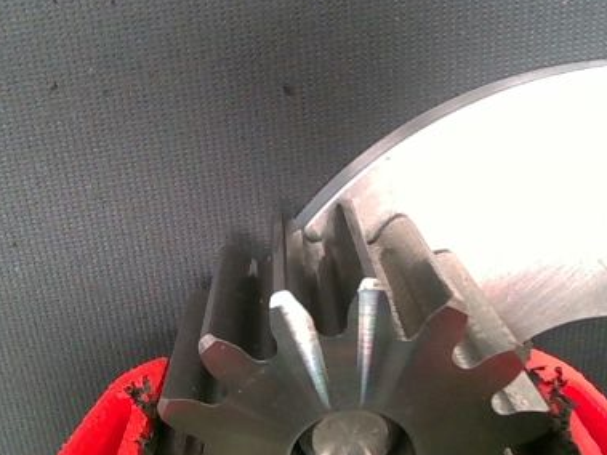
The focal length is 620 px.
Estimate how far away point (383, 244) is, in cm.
9.5
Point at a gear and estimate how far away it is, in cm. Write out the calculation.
Pixel: (353, 430)
Edges: (160, 402), (543, 402)
Size in the image = 543 − 160 = 383 px
True size ≈ 4.7 cm
Distance from the camera = focal length × true size / size in the image = 620 × 4.7 / 383 = 7.6 cm
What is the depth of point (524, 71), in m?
0.099
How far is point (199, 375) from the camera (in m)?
0.078
